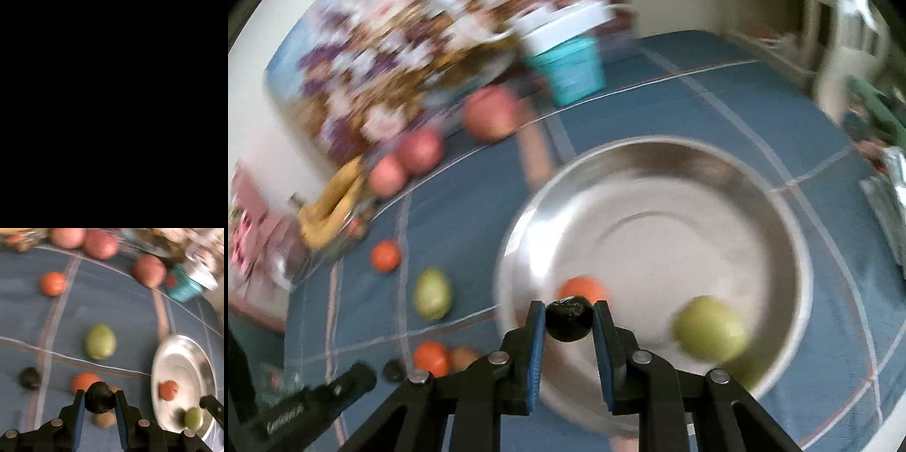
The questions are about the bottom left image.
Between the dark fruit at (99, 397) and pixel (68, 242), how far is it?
30.2 cm

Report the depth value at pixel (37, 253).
23.7 cm

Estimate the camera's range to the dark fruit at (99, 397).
10.9 cm

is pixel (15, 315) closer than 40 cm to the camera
Yes

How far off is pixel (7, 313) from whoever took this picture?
17.3 cm

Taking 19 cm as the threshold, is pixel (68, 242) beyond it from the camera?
Yes

